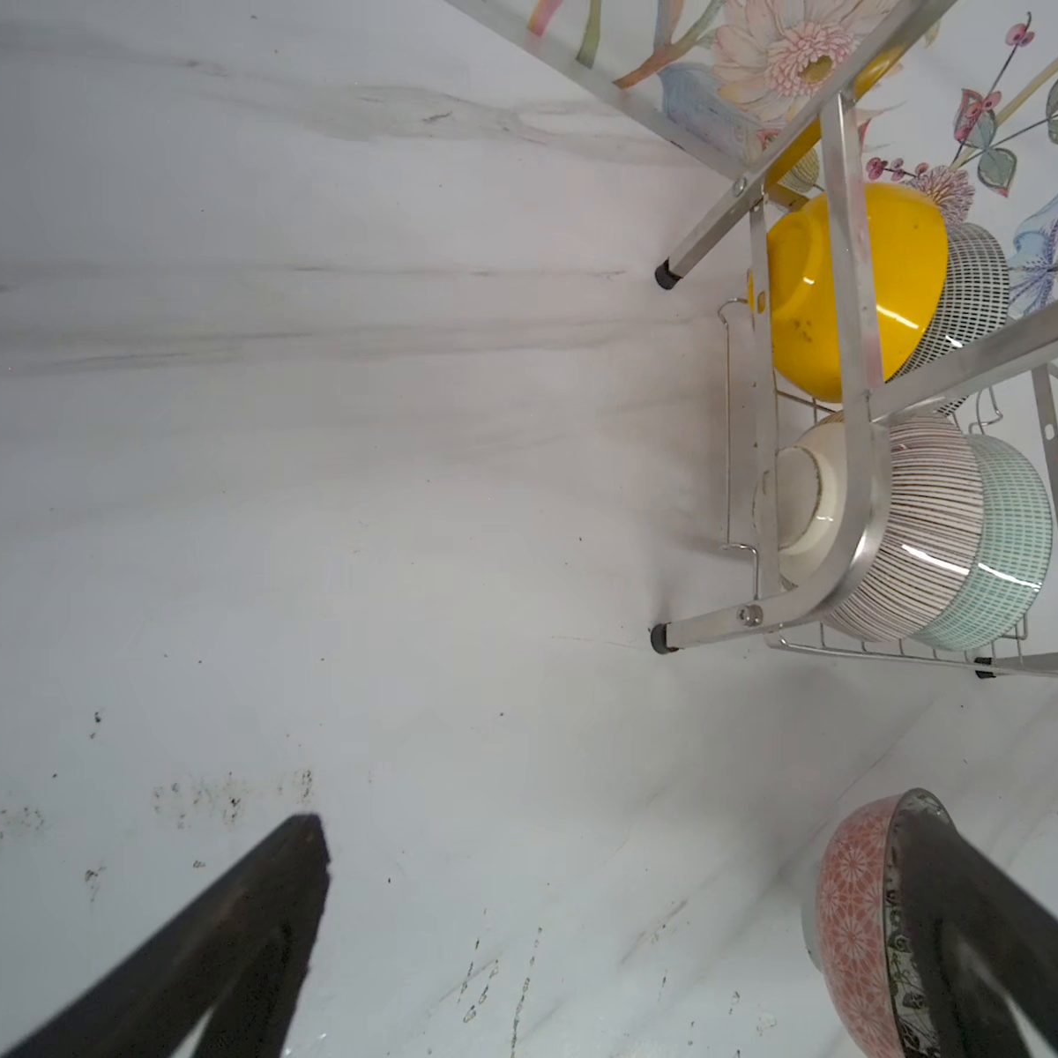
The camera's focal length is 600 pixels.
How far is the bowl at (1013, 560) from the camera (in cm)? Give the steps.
Real span ~ 9.5 cm
Edge pixels: (968, 649), (1021, 454)
Span in the image = sqrt((1021 - 968)**2 + (649 - 454)**2) = 202 px
Distance = focal length * real span / span in the image = 600 * 9.5 / 202 = 28.2 cm
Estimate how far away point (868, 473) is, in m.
0.225
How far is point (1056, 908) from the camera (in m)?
0.460
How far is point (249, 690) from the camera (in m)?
0.240
